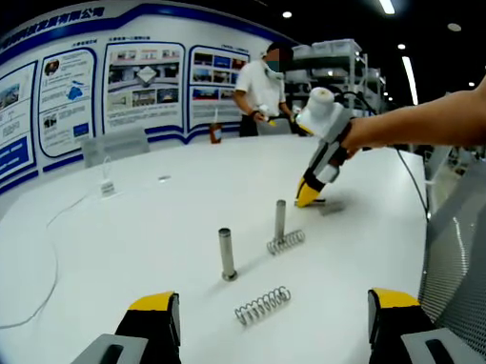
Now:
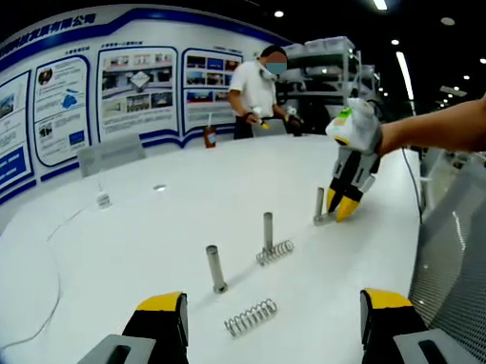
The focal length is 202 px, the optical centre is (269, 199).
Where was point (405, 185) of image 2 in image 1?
[407, 186]
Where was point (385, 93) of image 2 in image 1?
[390, 98]
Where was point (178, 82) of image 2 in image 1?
[185, 78]
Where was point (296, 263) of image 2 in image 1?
[308, 254]
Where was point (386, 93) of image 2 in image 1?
[391, 98]
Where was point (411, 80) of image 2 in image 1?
[416, 85]
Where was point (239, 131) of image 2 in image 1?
[244, 130]
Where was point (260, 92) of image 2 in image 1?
[265, 92]
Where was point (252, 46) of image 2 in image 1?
[259, 45]
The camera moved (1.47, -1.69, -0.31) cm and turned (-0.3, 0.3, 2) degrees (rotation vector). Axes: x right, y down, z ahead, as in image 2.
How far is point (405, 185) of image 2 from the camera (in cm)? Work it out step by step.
In image 1: (407, 186)
Lens distortion: too large to triangulate
Estimated depth ≈ 52.8 cm
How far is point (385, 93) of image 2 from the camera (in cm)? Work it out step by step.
In image 1: (390, 98)
Lens distortion: too large to triangulate
Estimated depth ≈ 363.7 cm
